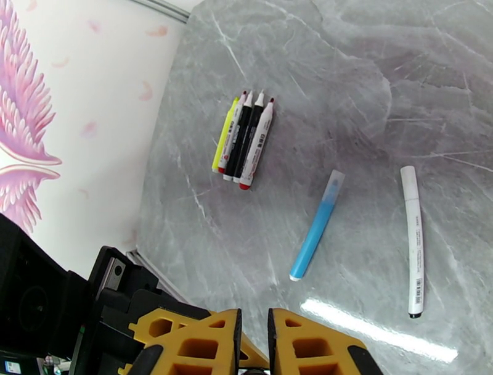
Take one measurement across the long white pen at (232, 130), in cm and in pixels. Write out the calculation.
Physical span ≈ 13.0 cm
Endpoints: (220, 172), (244, 91)
Span in pixels = √((244 − 220)² + (172 − 91)²) = 84 px
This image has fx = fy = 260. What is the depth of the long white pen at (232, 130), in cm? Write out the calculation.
Depth = focal length × physical span ÷ span in pixels = 260 × 13.0 ÷ 84 = 40.2 cm
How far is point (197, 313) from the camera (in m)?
0.106
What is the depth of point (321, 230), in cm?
27.4
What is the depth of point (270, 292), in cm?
32.0
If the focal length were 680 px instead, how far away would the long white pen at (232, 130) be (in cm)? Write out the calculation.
Depth = focal length × physical span ÷ span in pixels = 680 × 13.0 ÷ 84 = 105.2 cm
